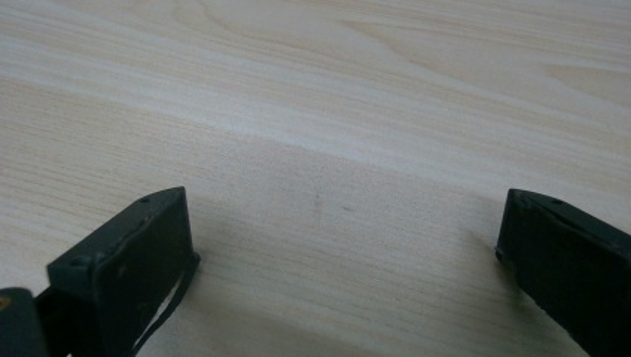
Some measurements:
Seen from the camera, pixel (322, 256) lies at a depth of 100 millimeters.
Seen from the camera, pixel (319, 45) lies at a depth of 141 millimeters.
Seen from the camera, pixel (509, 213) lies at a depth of 81 millimeters.
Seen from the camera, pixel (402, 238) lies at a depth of 102 millimeters.
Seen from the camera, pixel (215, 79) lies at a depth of 131 millimeters.
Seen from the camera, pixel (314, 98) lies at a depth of 127 millimeters.
